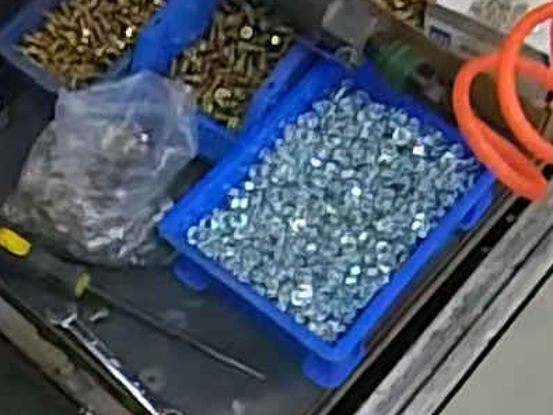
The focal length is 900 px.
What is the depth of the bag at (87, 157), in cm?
61.6
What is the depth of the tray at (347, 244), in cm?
61.4
